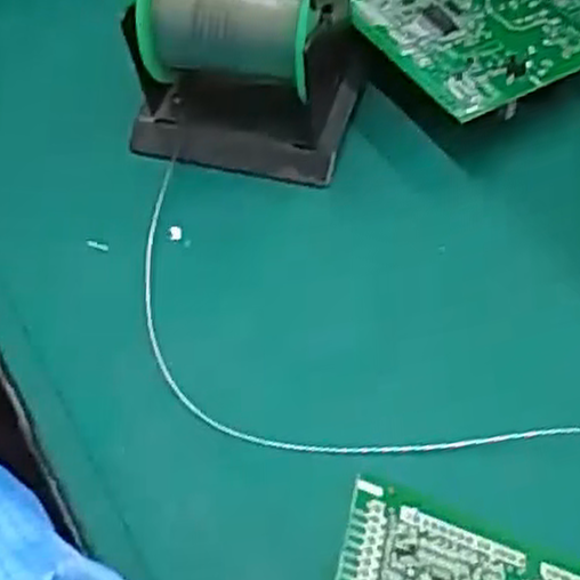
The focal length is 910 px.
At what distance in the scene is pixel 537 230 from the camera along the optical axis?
14.17 inches

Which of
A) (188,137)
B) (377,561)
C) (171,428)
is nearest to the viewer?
(377,561)

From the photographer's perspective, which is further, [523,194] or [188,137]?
[188,137]

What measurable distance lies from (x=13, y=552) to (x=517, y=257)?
212 mm

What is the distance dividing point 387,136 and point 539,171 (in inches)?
2.72

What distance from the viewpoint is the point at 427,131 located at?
0.394 metres

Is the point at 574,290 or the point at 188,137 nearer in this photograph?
the point at 574,290

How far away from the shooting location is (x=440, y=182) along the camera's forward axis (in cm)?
37.7

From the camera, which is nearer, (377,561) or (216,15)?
(377,561)

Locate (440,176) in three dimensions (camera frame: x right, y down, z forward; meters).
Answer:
(0.063, -0.048, 0.379)

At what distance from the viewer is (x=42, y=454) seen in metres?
0.335

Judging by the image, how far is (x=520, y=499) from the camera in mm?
314

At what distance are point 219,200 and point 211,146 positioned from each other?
28 mm

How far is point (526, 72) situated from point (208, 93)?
140mm

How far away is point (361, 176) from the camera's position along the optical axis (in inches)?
15.41

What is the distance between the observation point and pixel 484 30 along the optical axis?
1.350 ft

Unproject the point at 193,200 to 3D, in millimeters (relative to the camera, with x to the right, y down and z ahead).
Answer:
(-41, -39, 392)

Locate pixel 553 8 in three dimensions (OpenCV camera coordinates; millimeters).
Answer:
(124, -133, 420)

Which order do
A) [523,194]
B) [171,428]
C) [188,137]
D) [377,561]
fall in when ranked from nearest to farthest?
[377,561]
[171,428]
[523,194]
[188,137]

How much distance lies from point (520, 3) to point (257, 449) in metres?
0.248

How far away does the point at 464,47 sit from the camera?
1.321 feet

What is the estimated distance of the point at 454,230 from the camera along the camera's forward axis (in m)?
0.364

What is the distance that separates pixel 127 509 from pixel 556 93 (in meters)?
0.246
